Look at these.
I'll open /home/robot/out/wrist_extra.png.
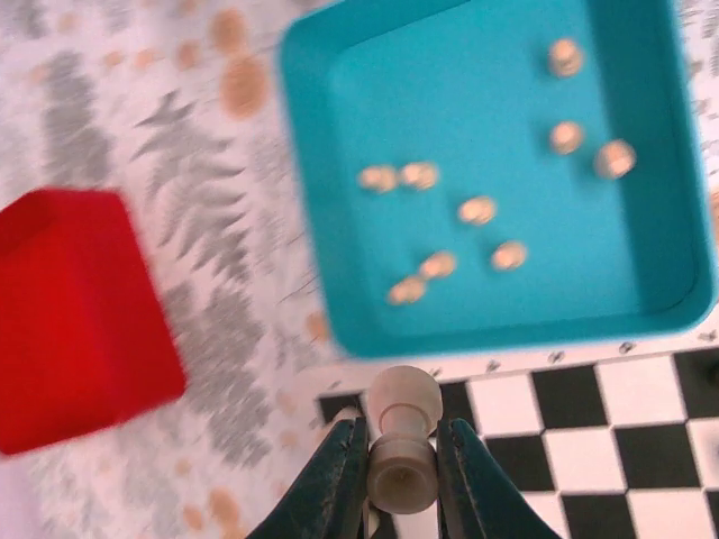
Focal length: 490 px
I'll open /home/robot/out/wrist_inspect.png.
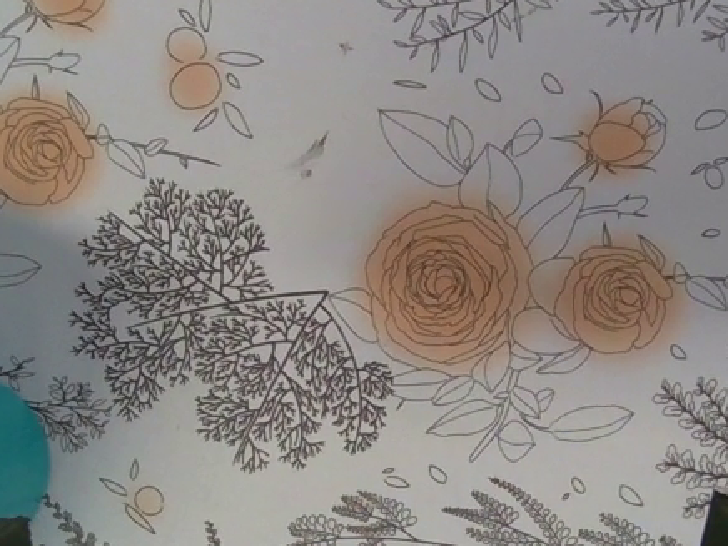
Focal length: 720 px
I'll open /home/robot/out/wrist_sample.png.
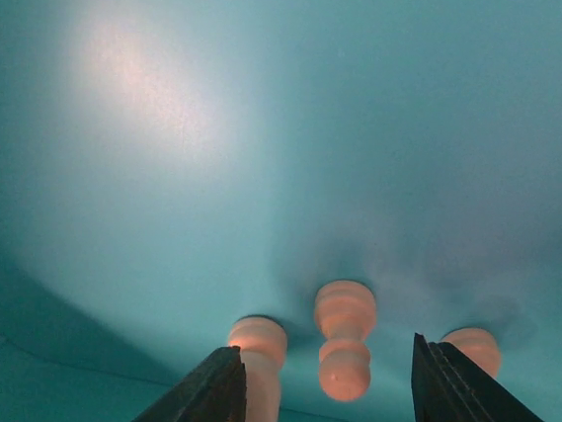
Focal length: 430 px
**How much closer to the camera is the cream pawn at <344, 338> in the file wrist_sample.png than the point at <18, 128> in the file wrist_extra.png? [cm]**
36.6

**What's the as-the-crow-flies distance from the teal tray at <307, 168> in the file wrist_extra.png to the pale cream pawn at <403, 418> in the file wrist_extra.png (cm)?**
19.5

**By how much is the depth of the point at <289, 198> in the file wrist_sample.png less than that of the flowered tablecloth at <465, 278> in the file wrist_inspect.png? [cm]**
7.8

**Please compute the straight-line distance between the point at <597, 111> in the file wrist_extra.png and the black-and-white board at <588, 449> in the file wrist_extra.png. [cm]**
18.5

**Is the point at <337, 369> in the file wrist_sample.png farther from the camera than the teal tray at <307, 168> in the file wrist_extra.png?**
no

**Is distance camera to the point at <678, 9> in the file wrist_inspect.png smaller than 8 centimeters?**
no

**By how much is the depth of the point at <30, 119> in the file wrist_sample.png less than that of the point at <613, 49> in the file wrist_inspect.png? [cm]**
7.9

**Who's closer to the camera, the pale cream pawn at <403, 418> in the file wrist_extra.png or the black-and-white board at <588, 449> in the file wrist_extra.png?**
pale cream pawn

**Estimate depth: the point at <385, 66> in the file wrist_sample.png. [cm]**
8.0

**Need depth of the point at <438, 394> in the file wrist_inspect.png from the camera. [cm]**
17.4

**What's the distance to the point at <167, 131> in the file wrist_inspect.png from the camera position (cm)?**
17.7

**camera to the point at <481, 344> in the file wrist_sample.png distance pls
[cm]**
10.6

